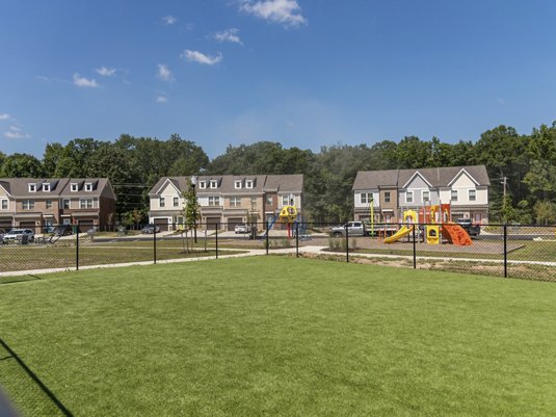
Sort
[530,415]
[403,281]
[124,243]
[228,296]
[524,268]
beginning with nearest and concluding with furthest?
[530,415] < [228,296] < [403,281] < [524,268] < [124,243]

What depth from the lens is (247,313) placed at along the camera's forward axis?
26.9 feet

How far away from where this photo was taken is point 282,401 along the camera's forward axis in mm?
4406

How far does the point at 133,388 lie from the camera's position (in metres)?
4.78

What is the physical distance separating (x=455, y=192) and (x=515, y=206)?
1846 centimetres

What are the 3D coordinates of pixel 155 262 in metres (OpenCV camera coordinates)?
(-5.28, 2.33, 18.05)

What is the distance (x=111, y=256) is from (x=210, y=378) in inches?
753

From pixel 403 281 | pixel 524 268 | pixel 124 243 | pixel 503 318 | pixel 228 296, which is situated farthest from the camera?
pixel 124 243

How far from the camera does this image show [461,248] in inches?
899

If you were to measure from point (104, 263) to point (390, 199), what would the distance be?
4309 cm

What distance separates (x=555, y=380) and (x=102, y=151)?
80102mm

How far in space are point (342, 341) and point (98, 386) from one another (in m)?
3.42

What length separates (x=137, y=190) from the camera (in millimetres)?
76408

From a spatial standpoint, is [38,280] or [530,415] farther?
[38,280]

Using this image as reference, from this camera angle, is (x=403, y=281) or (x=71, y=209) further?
(x=71, y=209)

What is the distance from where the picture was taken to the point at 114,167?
243 feet

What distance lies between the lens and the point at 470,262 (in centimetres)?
1632

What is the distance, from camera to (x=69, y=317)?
8060 millimetres

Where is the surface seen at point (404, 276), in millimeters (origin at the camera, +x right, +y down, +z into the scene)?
(3948, 2104, 13034)

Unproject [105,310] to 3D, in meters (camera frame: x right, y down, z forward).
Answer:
(-3.56, 2.10, 8.65)

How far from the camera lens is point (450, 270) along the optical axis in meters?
14.4

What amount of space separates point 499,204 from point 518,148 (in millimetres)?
16468

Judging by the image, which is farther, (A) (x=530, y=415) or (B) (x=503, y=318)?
(B) (x=503, y=318)
